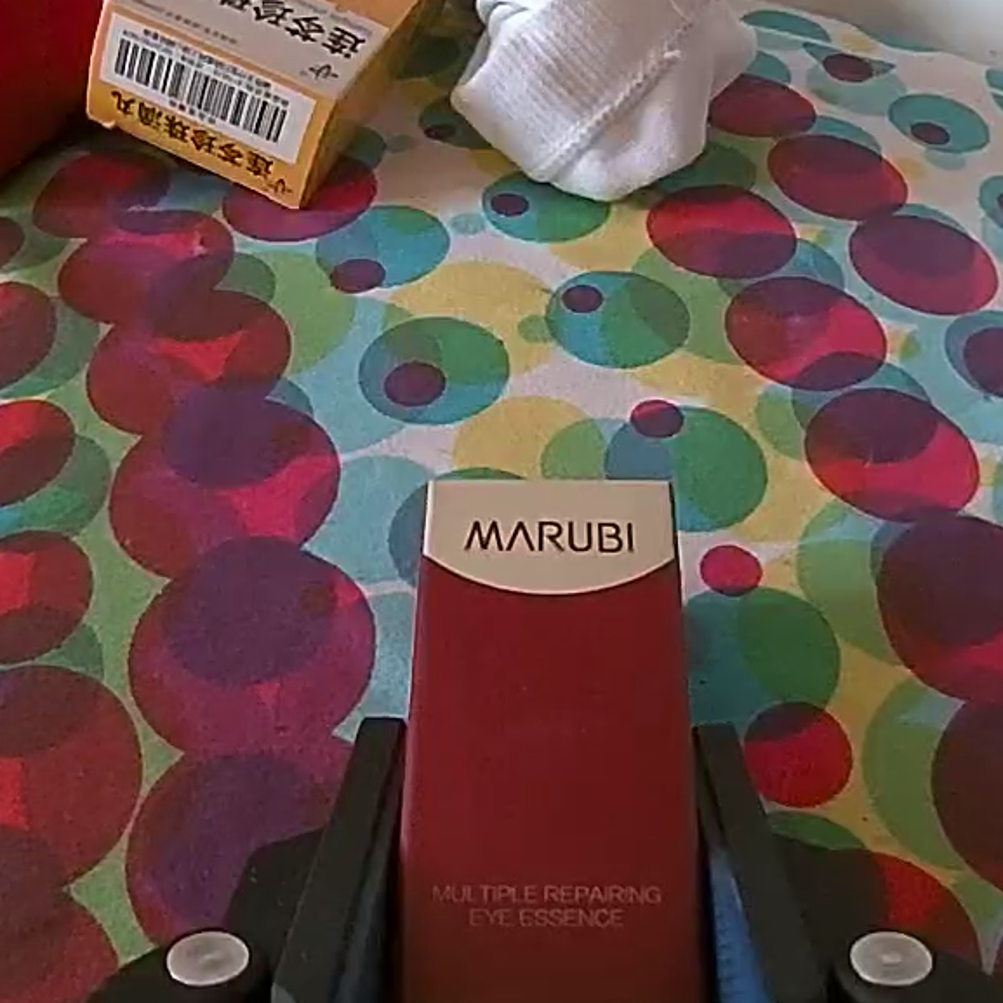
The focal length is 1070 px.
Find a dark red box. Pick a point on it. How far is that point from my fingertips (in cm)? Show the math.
Where the fingertips would meet: pixel (554, 782), depth ~ 12.9 cm
Dark red box: pixel (553, 864), depth ~ 9.4 cm
Ahead = object depth - fingertip depth = 9.4 - 12.9 = -3.5 cm
Right of the fingertips ~ 0.0 cm
Down from the fingertips ~ -0.2 cm
Straight-line distance = sqrt(ahead**2 + right**2 + down**2) = sqrt((-3.5)**2 + 0.0**2 + (-0.2)**2) = 3.5 cm
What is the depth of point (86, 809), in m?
0.12
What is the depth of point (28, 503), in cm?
15.5
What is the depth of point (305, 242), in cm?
19.4
